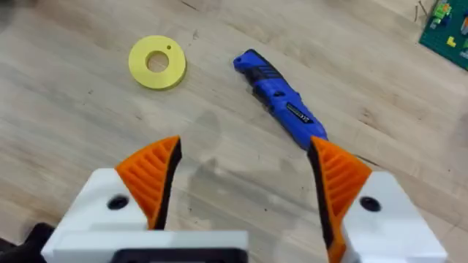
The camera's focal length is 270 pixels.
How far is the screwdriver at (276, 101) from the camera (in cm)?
43.0
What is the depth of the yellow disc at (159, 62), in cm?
42.2
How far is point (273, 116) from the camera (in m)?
0.459
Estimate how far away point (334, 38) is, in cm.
49.2
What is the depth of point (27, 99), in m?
0.413
